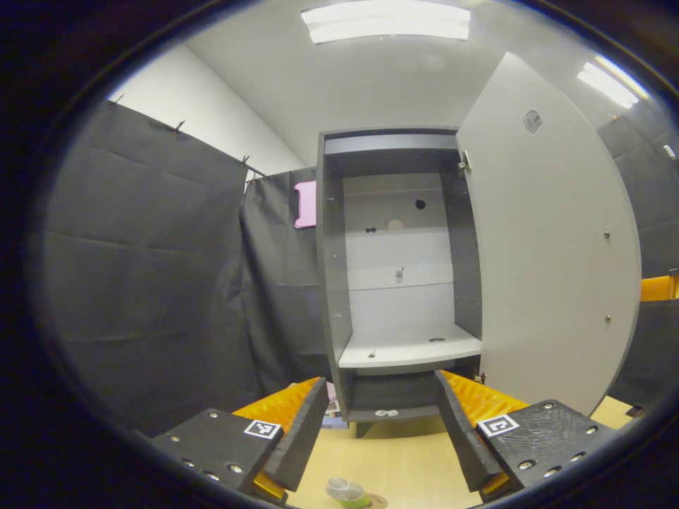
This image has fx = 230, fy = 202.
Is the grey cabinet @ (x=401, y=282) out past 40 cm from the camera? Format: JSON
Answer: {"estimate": true}
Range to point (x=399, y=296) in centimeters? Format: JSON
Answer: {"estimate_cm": 73.5}
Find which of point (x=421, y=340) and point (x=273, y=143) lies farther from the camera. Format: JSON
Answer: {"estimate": "point (x=273, y=143)"}
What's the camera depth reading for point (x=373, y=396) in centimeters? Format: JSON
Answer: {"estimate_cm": 56.9}
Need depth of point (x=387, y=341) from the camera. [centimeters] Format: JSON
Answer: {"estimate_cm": 60.4}
